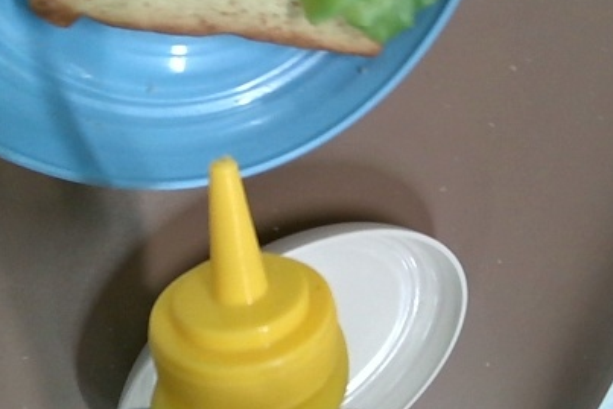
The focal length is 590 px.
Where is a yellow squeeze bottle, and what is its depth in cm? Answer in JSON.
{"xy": [245, 332], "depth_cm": 10.6}
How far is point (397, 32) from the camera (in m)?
0.197
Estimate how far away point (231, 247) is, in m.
0.111
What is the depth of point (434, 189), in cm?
30.8
